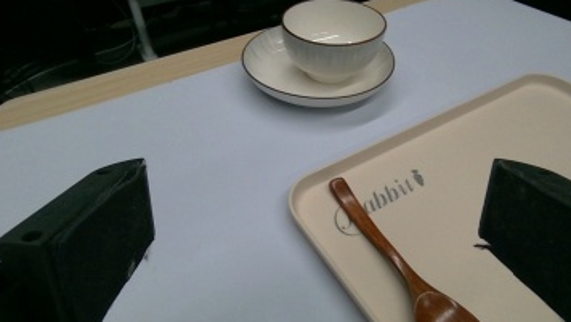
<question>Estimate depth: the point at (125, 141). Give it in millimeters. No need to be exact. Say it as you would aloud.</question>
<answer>Three hundred fifty-nine millimetres.</answer>
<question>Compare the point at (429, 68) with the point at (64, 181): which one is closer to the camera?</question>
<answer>The point at (64, 181).</answer>
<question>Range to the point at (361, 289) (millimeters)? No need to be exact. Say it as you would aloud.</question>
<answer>Two hundred forty-five millimetres.</answer>
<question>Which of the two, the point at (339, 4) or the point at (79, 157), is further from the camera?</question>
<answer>The point at (339, 4).</answer>
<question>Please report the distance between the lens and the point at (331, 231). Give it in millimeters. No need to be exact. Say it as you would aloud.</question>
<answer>Two hundred seventy-nine millimetres.</answer>
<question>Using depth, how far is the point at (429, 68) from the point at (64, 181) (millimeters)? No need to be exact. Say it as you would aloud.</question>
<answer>Four hundred thirty-seven millimetres.</answer>
